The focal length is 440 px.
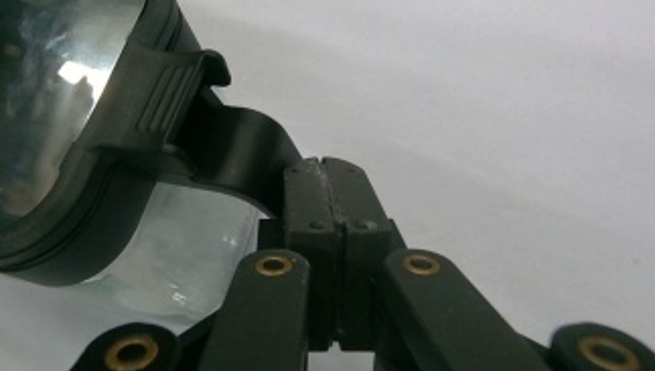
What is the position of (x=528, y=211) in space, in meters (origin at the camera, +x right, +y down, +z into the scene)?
(0.064, 0.008, 0.149)

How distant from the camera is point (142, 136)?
8.5 centimetres

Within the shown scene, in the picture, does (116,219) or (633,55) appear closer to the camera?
(116,219)

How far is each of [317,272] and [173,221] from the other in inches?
4.18

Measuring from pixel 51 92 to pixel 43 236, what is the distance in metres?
0.033

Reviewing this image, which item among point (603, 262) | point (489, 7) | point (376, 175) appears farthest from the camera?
point (489, 7)

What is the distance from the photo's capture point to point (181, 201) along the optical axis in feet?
0.558

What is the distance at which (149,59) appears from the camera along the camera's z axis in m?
0.091

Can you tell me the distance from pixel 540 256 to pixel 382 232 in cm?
8.6

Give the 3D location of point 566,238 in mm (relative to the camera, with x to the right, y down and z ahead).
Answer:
(73, 16, 144)

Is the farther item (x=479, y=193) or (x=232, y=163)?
(x=479, y=193)

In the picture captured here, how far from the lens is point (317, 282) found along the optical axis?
7.9 centimetres

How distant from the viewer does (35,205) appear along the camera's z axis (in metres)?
0.082

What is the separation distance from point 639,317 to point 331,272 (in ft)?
0.338

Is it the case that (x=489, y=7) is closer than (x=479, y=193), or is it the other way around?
(x=479, y=193)

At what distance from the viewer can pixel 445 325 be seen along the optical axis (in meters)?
0.059

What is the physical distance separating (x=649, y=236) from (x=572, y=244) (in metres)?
0.021

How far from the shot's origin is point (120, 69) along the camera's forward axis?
91 mm

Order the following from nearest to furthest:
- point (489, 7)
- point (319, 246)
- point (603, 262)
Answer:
point (319, 246), point (603, 262), point (489, 7)

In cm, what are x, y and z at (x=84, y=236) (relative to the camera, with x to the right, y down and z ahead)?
(-5.1, 1.1, 8.7)

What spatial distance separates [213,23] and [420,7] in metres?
0.098

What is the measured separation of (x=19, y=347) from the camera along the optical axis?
15.6cm

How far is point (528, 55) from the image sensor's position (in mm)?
174
